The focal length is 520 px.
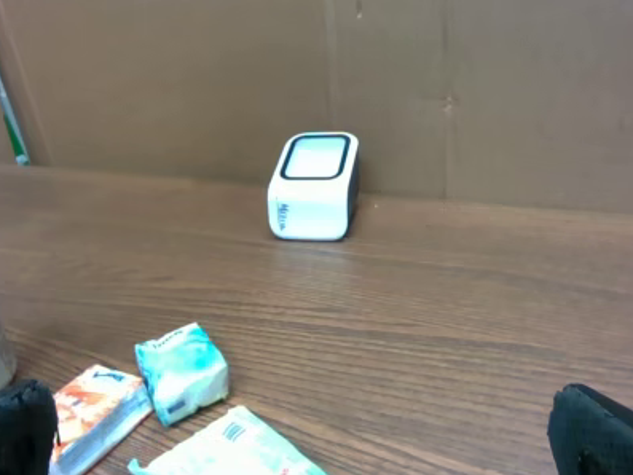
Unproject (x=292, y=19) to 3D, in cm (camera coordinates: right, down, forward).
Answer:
(-3.0, -26.9, 62.7)

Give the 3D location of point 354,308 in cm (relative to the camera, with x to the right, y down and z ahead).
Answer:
(3.3, 6.1, 45.1)

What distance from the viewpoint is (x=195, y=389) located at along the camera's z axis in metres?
0.343

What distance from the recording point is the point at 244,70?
69.1 centimetres

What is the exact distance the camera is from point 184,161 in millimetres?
817

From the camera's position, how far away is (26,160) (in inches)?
40.05

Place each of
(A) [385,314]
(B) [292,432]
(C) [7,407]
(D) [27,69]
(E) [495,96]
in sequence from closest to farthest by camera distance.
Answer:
1. (C) [7,407]
2. (B) [292,432]
3. (A) [385,314]
4. (E) [495,96]
5. (D) [27,69]

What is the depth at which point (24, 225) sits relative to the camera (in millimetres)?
695

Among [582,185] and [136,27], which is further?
[136,27]

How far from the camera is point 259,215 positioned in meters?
0.646

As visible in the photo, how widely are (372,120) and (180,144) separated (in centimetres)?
32.7

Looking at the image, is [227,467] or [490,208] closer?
[227,467]

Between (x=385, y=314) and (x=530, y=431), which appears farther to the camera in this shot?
(x=385, y=314)

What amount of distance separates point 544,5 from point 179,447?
0.505 metres

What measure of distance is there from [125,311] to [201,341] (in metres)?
0.144

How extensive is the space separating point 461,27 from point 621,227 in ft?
0.867

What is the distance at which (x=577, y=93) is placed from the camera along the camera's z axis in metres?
0.524

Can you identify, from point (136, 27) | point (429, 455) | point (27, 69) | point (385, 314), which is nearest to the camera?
point (429, 455)

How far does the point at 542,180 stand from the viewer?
1.901 feet

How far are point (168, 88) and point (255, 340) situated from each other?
493 millimetres

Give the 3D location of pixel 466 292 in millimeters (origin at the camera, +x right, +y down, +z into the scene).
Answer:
(130, 48, 455)

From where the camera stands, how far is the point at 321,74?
642 millimetres

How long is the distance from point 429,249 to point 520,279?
0.096m
